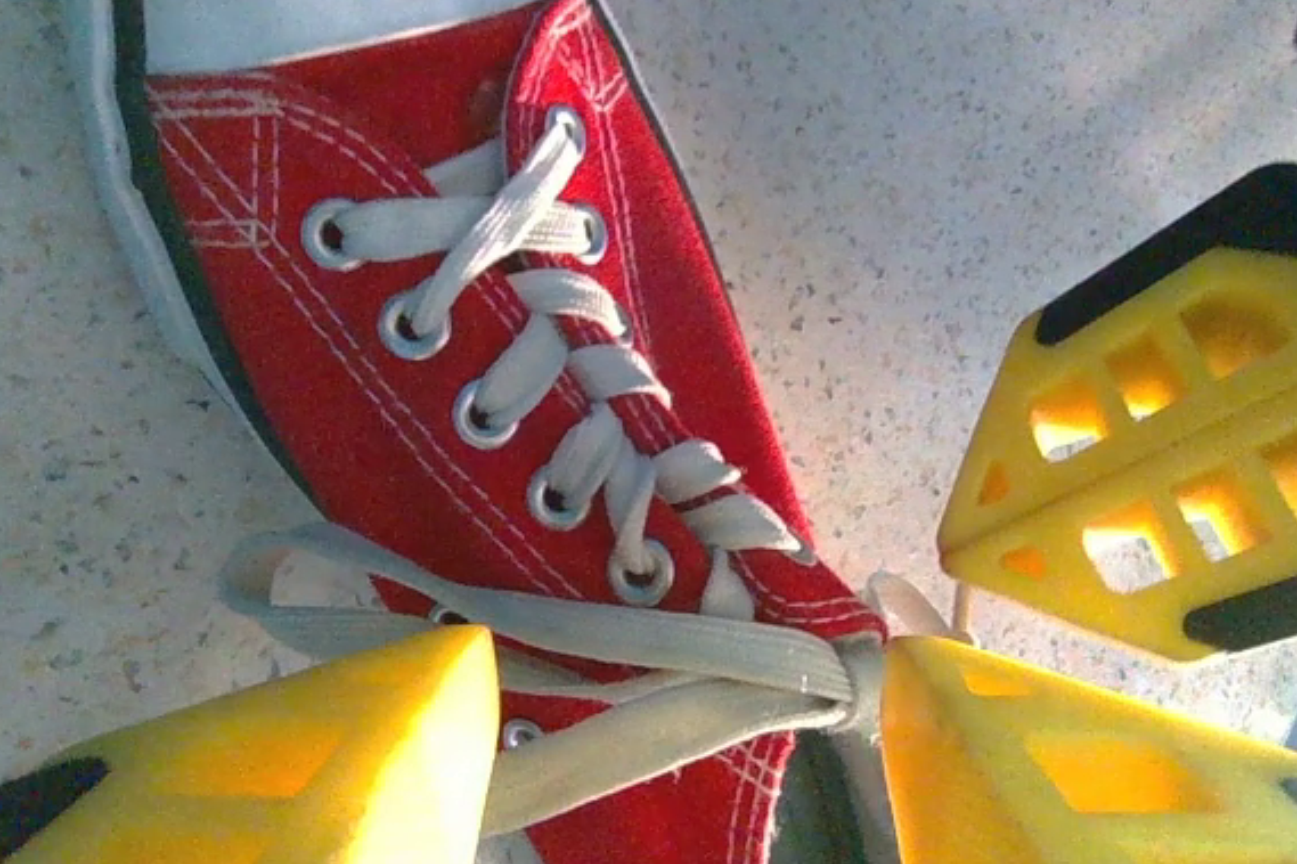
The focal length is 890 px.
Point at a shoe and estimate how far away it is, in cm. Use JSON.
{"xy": [400, 204], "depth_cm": 12.2}
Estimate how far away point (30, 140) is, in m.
0.137
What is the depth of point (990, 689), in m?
0.078
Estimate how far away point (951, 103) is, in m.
0.253
